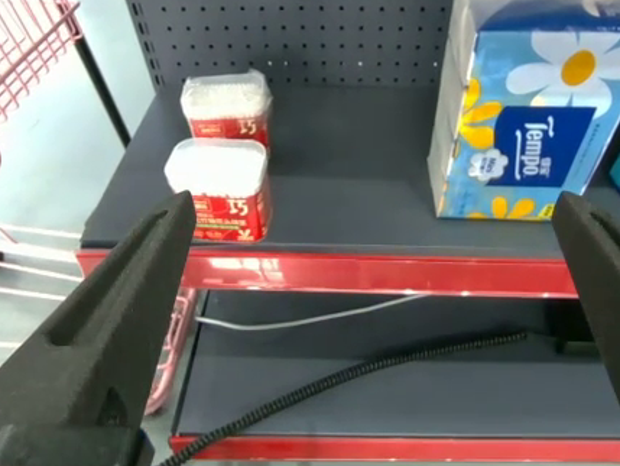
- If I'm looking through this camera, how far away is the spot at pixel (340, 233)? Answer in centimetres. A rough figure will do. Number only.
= 49
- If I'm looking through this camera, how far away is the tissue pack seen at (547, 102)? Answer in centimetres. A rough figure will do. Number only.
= 38
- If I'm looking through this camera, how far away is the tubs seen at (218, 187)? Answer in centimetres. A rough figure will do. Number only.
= 44
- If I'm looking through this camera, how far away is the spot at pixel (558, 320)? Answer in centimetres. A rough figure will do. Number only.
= 87
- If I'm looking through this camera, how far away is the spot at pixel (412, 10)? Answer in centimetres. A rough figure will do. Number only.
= 60
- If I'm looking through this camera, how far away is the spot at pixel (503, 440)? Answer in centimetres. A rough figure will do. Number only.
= 74
